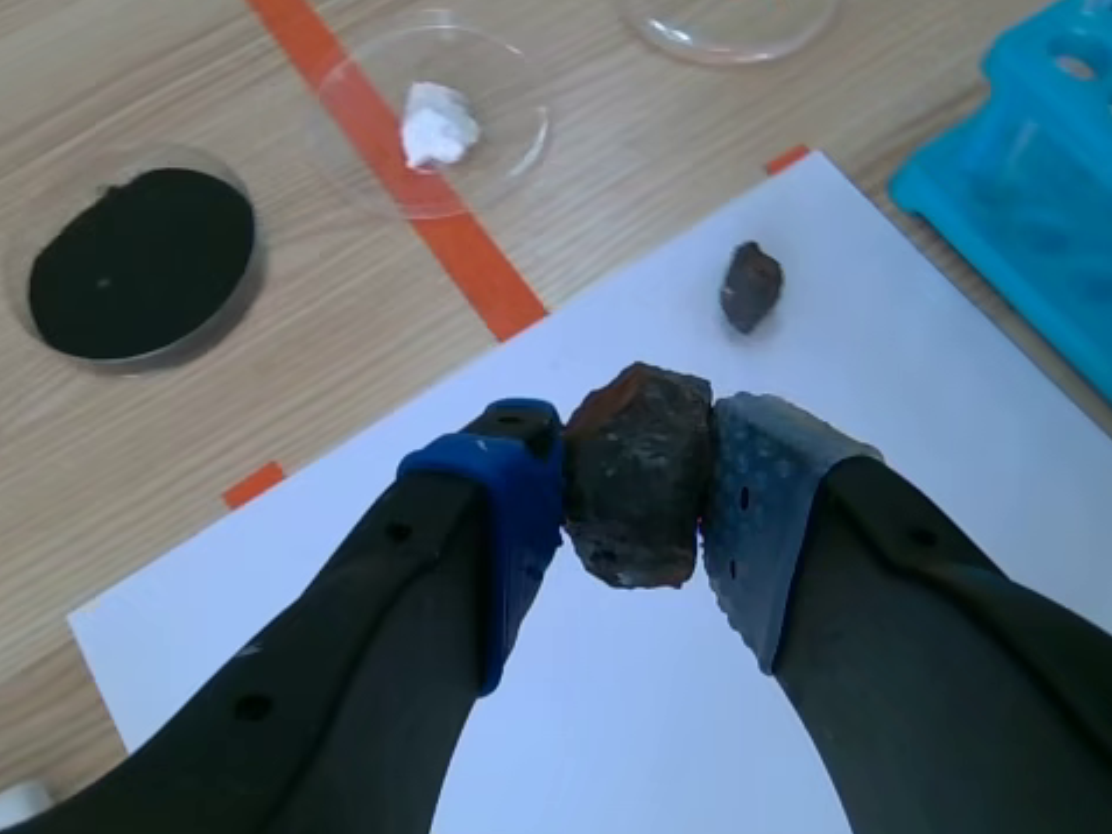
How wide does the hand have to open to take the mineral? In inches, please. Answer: Probably around 0.9in.
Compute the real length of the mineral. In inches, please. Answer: My estimate is 1.4in.
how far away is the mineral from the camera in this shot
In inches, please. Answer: 5.3in.
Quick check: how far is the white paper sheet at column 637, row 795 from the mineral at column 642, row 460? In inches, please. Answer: About 6.1in apart.
